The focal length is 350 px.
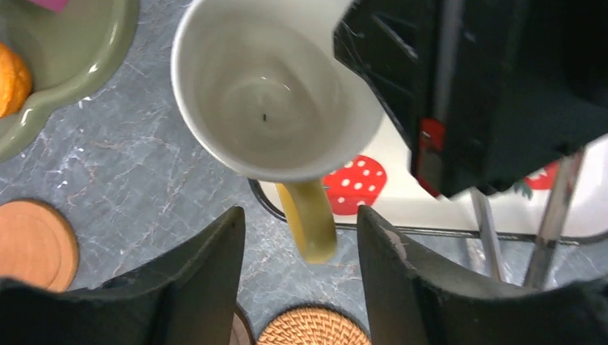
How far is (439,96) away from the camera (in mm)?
68

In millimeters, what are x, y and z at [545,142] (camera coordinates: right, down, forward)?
(45, -6, 65)

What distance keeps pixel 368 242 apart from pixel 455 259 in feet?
0.568

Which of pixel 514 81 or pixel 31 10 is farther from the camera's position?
pixel 31 10

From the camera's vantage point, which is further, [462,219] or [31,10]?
[31,10]

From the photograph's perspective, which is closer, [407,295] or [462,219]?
[407,295]

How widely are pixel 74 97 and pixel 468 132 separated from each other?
300 mm

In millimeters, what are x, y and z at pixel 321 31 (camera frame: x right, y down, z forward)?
(8, -62, 152)

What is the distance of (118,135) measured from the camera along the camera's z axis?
278 millimetres

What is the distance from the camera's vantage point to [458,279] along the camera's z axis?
74 mm

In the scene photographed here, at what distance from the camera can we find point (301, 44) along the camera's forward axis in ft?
0.543

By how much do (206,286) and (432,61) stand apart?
0.236 feet

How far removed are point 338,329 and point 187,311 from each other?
8.54 inches

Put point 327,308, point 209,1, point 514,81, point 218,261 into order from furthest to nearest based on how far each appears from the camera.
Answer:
1. point 327,308
2. point 209,1
3. point 218,261
4. point 514,81

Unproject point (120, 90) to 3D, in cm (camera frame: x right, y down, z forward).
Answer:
(-14.5, -6.5, 27.5)

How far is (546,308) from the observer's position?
0.037m

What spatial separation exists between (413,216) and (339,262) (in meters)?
0.065

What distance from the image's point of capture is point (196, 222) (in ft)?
0.907

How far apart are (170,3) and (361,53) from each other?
0.661 feet

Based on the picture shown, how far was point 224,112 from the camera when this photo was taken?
0.546 feet

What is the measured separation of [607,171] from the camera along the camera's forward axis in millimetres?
236

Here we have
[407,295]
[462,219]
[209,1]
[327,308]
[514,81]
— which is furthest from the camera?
[327,308]

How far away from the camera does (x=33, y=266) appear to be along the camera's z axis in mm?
290
